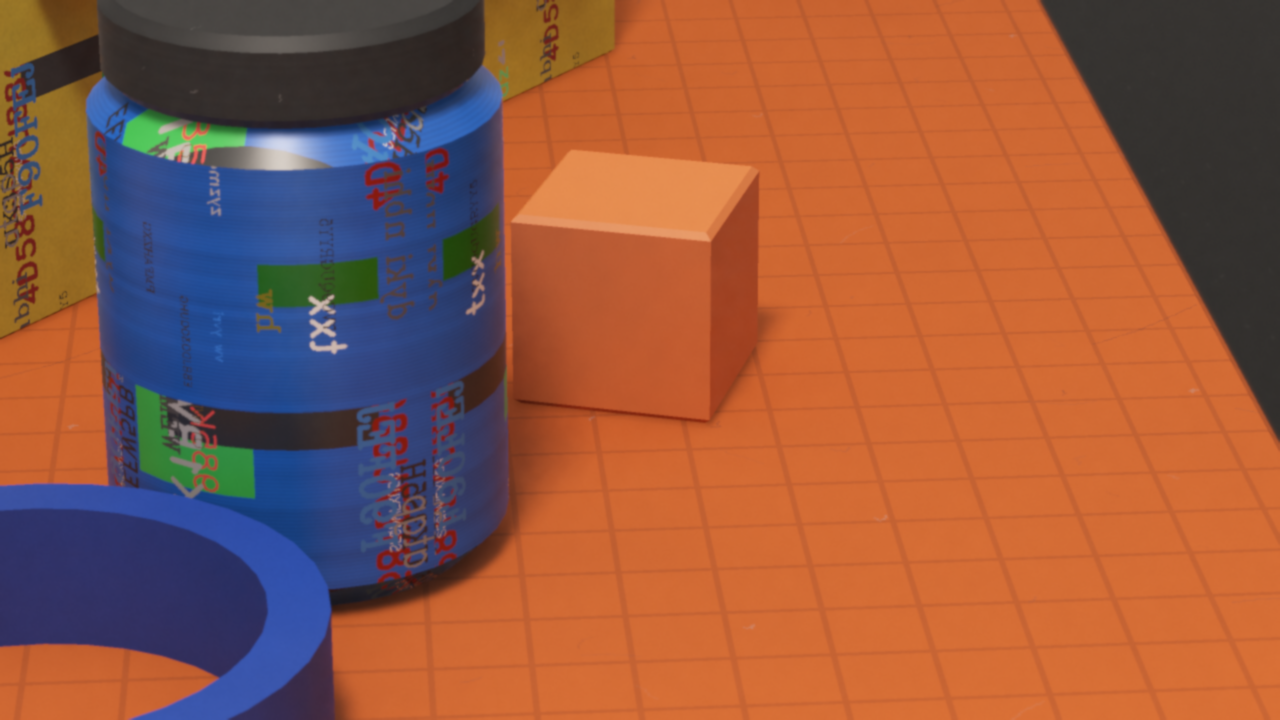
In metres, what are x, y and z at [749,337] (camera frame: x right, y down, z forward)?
(0.020, -0.004, 0.737)

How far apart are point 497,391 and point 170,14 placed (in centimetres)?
8.5

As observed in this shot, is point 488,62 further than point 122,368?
Yes

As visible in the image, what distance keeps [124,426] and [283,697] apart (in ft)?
0.289

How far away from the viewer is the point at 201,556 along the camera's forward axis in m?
0.618

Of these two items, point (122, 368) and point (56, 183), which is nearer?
point (122, 368)

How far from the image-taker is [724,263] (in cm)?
71.1

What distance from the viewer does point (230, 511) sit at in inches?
24.56

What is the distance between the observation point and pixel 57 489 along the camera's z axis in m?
0.631

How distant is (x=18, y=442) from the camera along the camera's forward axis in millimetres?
706

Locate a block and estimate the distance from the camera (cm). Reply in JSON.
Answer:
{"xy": [635, 285], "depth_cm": 70.5}

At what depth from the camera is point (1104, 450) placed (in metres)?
0.703

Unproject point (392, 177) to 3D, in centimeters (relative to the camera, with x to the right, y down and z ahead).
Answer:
(-3.8, -2.8, 61.6)

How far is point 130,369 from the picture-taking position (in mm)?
637

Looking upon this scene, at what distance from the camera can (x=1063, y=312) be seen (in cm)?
76.1

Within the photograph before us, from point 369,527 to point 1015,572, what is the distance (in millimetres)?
108

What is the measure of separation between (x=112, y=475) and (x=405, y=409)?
0.182ft

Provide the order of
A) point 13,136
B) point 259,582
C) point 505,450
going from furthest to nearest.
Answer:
point 13,136 > point 505,450 > point 259,582
